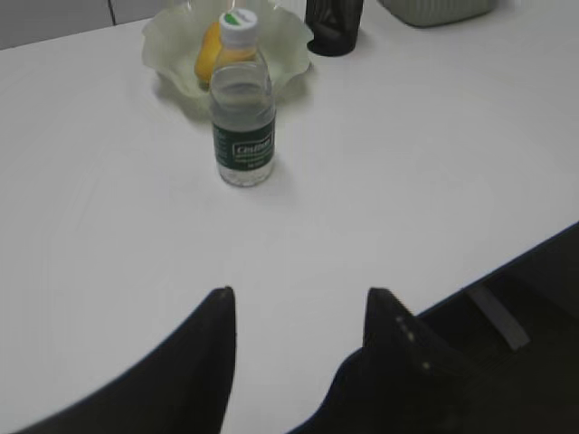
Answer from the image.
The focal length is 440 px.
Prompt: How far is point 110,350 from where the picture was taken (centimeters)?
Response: 34.6 centimeters

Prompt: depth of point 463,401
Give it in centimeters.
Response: 6.9 centimeters

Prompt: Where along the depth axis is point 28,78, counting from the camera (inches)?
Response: 22.2 inches

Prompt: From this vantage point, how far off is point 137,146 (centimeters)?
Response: 49.5 centimeters

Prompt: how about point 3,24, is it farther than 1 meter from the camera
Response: No

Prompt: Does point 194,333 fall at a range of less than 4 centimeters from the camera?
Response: No

